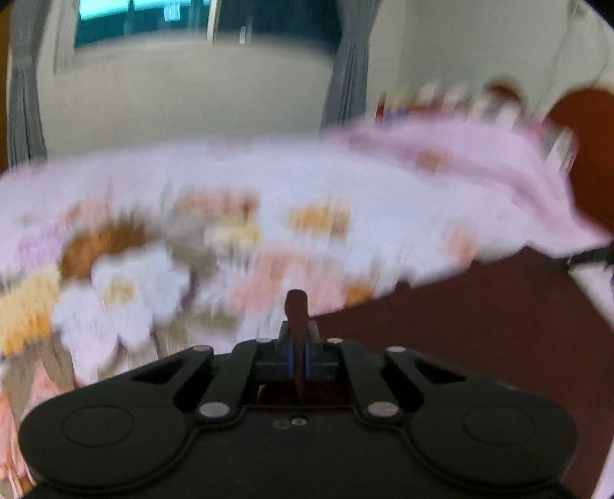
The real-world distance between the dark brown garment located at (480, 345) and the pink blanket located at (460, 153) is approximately 61.8 centimetres.
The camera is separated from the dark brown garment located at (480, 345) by 19.1 centimetres.
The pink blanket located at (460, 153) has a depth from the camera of 62.2 centimetres.
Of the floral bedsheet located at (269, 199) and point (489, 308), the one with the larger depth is the floral bedsheet located at (269, 199).
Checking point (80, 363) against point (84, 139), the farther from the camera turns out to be point (84, 139).
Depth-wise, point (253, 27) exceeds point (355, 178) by 59.3 centimetres.
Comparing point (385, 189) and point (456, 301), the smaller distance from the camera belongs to point (456, 301).
